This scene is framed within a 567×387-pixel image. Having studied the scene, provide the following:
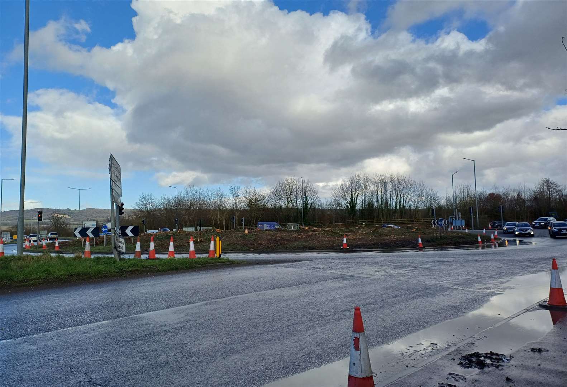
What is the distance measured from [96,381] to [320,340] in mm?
2958

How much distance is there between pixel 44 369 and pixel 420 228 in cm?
5177

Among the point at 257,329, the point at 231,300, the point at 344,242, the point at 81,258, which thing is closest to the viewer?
the point at 257,329

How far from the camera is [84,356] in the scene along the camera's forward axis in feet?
17.2

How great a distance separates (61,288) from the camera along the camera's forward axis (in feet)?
34.9

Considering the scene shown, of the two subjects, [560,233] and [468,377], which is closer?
[468,377]

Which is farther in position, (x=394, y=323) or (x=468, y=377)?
(x=394, y=323)

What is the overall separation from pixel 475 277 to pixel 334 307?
643 cm

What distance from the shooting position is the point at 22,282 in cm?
1110

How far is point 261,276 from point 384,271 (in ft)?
13.6

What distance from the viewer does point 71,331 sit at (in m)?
6.40

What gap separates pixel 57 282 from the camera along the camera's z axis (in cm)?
1148

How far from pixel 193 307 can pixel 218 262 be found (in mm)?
7714

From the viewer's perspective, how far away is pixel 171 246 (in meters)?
17.0

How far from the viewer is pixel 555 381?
4.30 metres

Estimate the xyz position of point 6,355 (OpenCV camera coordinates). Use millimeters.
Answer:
(-3645, 2138, 5285)

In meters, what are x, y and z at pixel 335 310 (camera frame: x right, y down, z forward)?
(0.98, 2.22, 7.60)

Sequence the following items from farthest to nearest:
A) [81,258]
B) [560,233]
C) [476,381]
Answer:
[560,233] > [81,258] > [476,381]

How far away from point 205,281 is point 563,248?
23457 millimetres

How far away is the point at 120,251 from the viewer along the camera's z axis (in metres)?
14.9

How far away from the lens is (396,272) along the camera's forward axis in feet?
42.4

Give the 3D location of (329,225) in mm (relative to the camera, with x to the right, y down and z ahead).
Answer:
(7553, 5279, 65250)

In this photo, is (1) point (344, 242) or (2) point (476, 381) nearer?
(2) point (476, 381)
